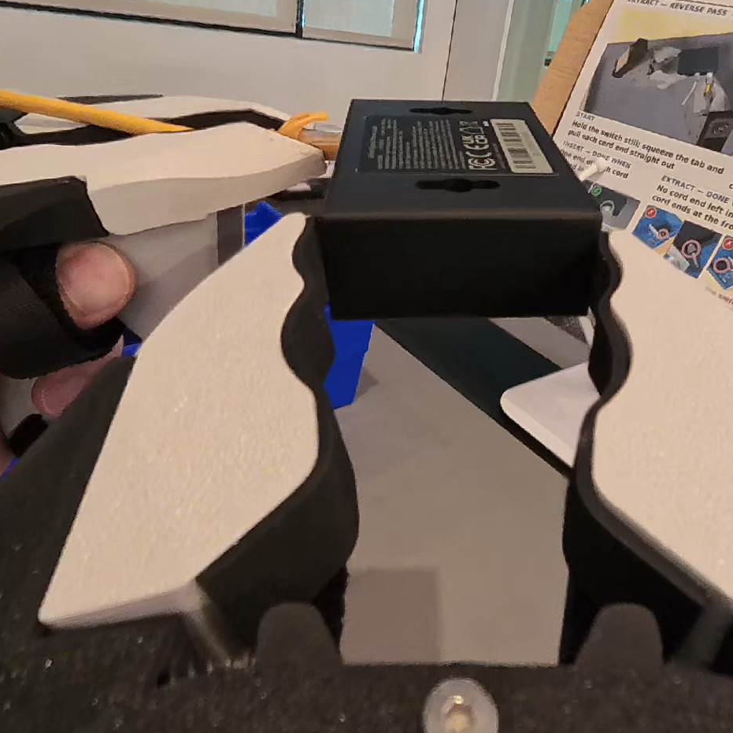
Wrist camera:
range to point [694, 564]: 2.5 inches
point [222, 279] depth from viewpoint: 4.3 inches
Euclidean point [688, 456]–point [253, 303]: 2.6 inches
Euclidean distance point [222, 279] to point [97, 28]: 117.7 inches
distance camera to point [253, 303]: 4.1 inches
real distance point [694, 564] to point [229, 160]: 5.4 inches
